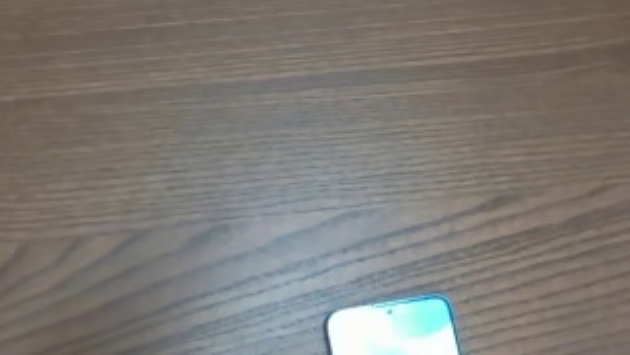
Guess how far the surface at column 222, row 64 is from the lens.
42.8 cm
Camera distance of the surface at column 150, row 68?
41.8 cm
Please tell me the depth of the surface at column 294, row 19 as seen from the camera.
44.6 cm
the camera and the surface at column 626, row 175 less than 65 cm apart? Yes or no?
Yes
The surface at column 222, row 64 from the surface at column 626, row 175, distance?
27.7 cm
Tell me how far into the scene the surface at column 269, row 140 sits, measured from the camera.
41.8 cm
